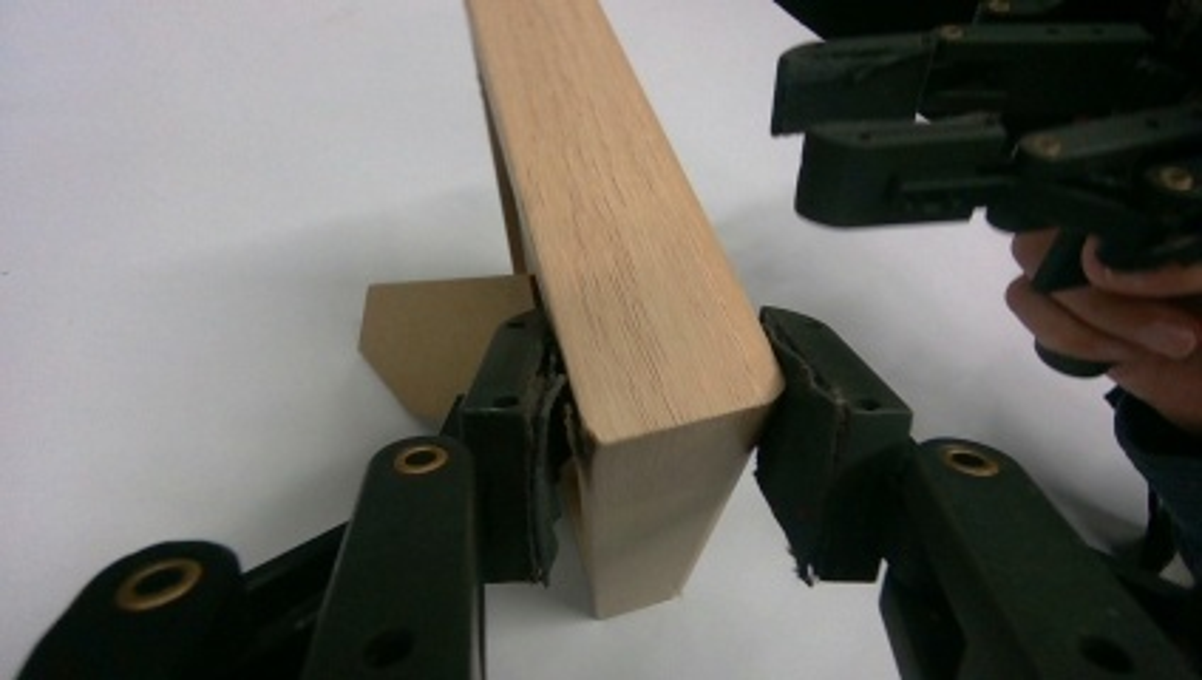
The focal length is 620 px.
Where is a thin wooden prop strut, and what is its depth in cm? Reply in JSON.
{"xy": [673, 375], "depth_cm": 7.3}
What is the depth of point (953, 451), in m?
0.07
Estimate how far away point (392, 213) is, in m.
0.24
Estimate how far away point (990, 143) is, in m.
0.13
